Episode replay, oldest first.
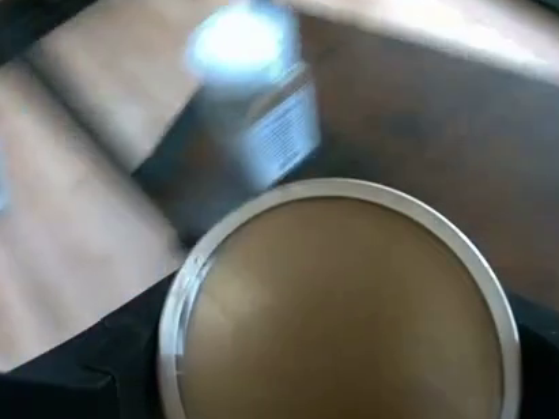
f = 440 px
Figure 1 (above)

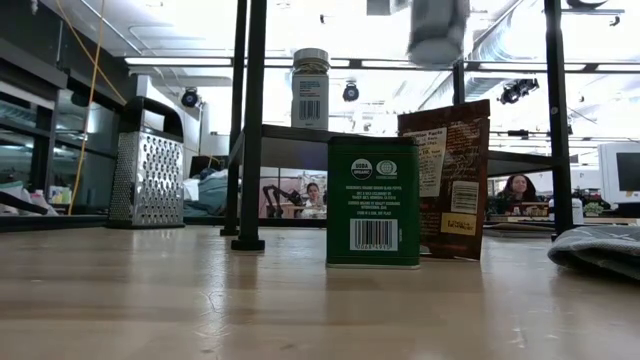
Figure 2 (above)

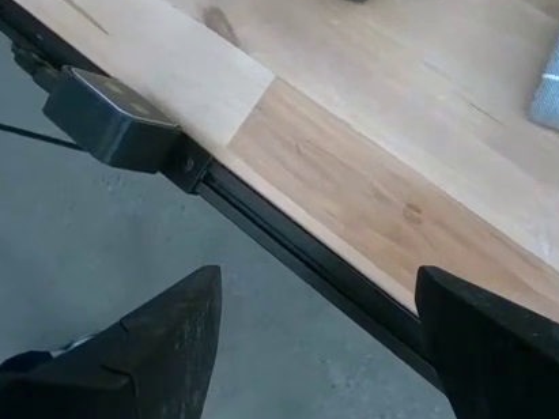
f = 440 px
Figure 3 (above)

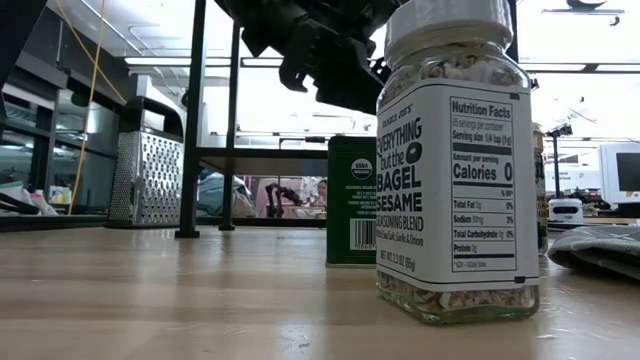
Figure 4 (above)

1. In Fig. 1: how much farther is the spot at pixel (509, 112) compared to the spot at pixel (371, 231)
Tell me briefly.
Looks like 21.2cm.
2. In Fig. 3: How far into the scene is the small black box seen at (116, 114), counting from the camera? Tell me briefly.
19.0cm from the camera.
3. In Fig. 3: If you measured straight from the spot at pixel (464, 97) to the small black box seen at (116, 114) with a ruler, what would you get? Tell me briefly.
15.7cm
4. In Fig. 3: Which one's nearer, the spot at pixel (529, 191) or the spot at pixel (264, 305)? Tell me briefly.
The spot at pixel (529, 191), I think.
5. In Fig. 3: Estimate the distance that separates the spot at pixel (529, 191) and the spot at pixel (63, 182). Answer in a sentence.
It comes to 121.1cm.
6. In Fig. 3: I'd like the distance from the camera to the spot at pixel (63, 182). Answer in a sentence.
I'd estimate 118.6cm.
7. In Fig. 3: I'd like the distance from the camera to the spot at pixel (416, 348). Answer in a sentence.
It's about 20.9cm away.
